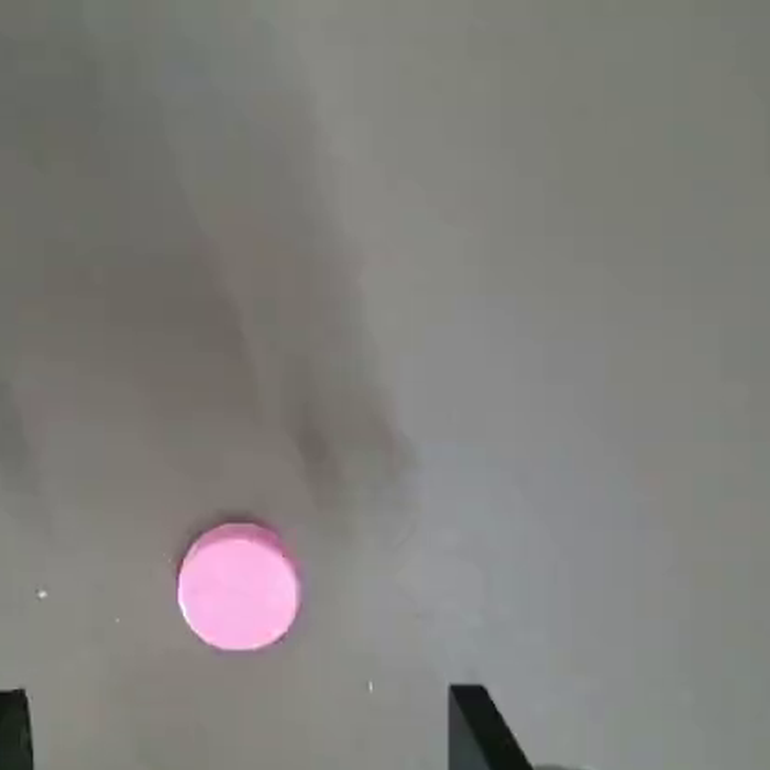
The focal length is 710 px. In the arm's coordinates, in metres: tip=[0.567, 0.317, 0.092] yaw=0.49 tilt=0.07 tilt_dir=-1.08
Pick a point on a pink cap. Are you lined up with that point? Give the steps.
Pink cap: pixel (239, 589)
Going straight down, the gripper lands at: (258, 577)
Gap right in the image ≈ -0.006 m
Gap up in the image ≈ -0.005 m
Image right, in the arm's axes = (cos(yaw), sin(yaw)) = (cos(0.49), sin(0.49)) = (0.882, 0.471)
Image up, in the arm's axes = (-sin(yaw), cos(yaw)) = (-0.471, 0.882)
Move = gap right × image right + gap up × image up = -0.006 × (0.882, 0.471) + (-0.005) × (-0.471, 0.882) = (-0.003, -0.007) m
New position = tip + move = (0.567, 0.317) + (-0.003, -0.007) = (0.564, 0.310) m
Length of the move = √((-0.003)² + (-0.007)²) = 0.008 m
Lined up (within 0.02 m)? 0.008 < 0.02, so yes
